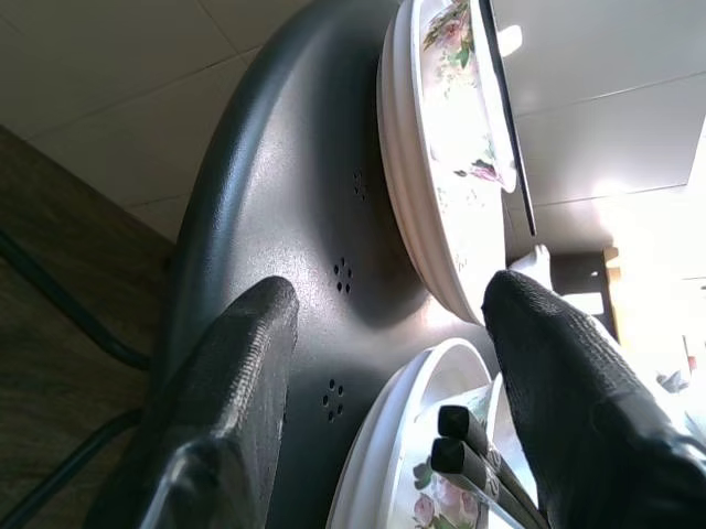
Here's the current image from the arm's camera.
1. Pixel (334,217) vs pixel (96,220), which is nearer the lens?
Pixel (334,217).
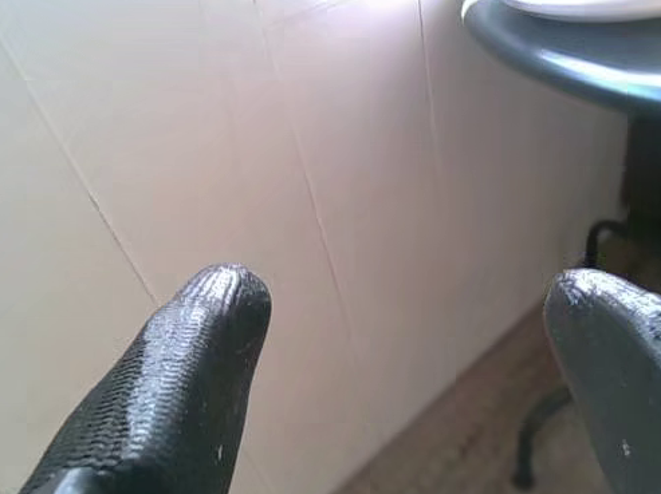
2. Pixel (235,158) vs pixel (188,435), which is nearer the lens?
Pixel (188,435).
